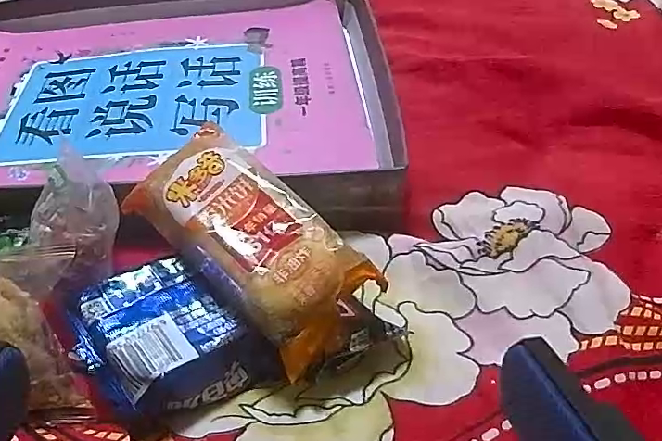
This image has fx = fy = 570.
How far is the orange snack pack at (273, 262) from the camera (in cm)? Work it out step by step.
Real size ≈ 9.6 cm
Edge pixels: (171, 157), (347, 339)
Size in pixels = √((347 − 171)² + (339 − 157)²) = 253 px
Depth = focal length × real size ÷ size in pixels = 570 × 9.6 ÷ 253 = 21.6 cm
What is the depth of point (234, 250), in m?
0.196
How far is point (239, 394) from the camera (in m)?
0.201
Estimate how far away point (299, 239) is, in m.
0.193
